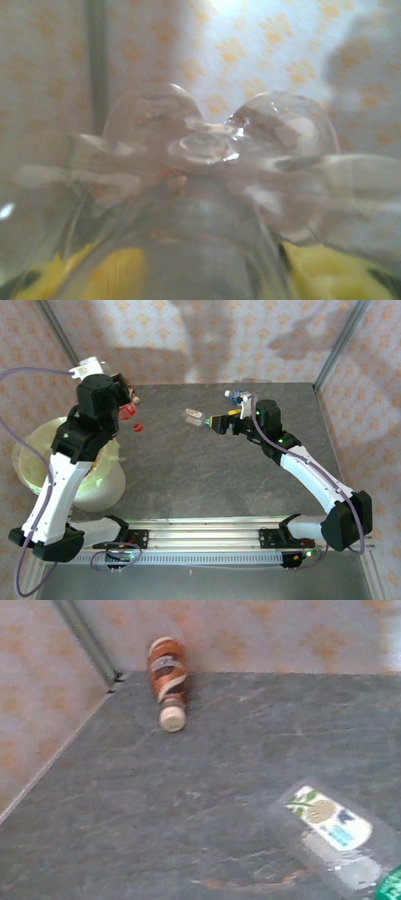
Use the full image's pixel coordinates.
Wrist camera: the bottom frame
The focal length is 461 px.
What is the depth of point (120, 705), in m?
0.756
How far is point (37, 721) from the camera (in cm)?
80.4
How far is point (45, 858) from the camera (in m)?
0.589
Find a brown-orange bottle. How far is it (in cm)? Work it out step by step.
Pixel: (166, 679)
Edges: (151, 683), (185, 683)
Size in pixels = 185 - 151 = 34 px
Real size: about 4.9 cm
Depth = focal length * real size / size in pixels = 461 * 4.9 / 34 = 66.4 cm
